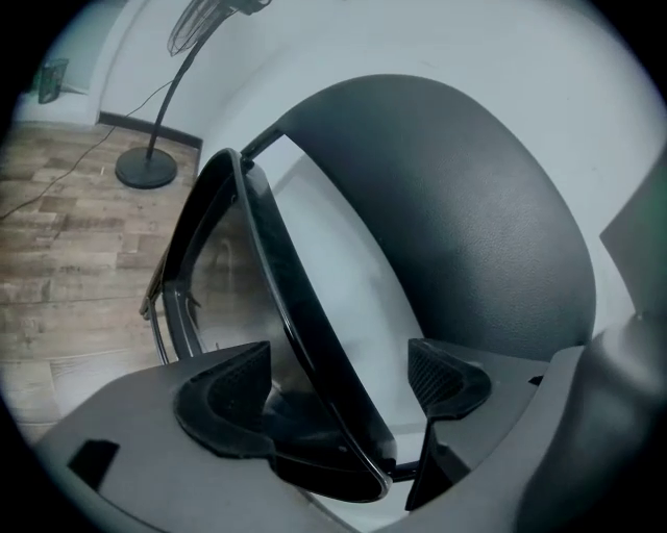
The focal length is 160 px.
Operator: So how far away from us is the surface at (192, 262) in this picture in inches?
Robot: Approx. 7.8 inches
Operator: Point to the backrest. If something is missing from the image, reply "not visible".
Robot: (459, 229)
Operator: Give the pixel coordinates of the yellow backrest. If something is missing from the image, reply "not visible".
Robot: not visible
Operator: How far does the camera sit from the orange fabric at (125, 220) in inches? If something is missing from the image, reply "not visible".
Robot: not visible
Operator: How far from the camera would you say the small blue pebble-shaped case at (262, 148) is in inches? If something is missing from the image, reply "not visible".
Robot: not visible
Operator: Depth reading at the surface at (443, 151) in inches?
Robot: Approx. 5.0 inches
